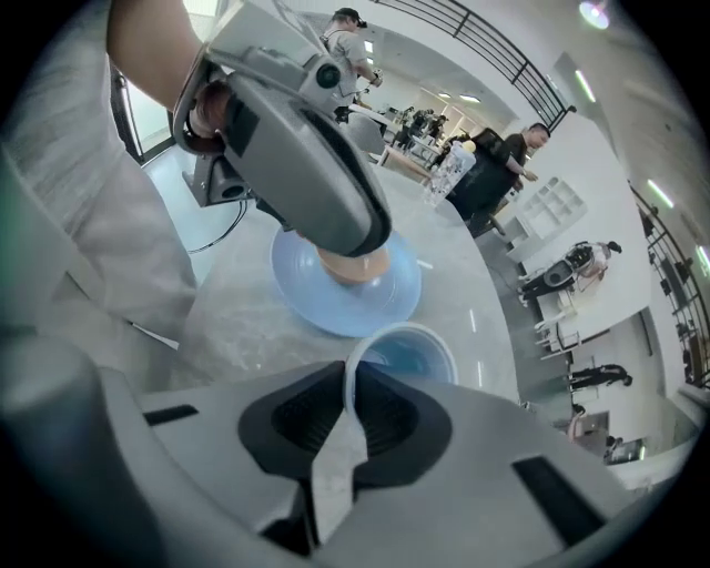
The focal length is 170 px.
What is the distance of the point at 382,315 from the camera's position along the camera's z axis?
0.251 metres

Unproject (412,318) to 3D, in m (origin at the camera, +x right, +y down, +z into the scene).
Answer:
(0.103, 0.068, 0.279)

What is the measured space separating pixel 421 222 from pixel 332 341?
406 mm

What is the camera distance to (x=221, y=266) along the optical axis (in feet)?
0.717

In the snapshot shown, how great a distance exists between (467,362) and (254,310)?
0.381m

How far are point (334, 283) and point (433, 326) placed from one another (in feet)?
0.643

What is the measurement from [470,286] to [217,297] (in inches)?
20.90

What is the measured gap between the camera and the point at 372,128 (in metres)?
1.002

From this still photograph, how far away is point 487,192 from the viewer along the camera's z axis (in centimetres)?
107.0

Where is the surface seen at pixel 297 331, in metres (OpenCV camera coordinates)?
(-0.074, 0.069, 0.214)

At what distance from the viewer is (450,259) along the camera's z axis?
41.0cm

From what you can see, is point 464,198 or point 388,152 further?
point 464,198

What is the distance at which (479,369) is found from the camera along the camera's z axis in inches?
10.53

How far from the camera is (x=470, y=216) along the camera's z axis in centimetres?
126.6

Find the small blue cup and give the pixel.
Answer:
(405, 356)

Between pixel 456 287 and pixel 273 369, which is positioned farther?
pixel 456 287

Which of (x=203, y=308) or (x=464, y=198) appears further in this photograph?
(x=464, y=198)

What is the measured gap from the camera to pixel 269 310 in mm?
215
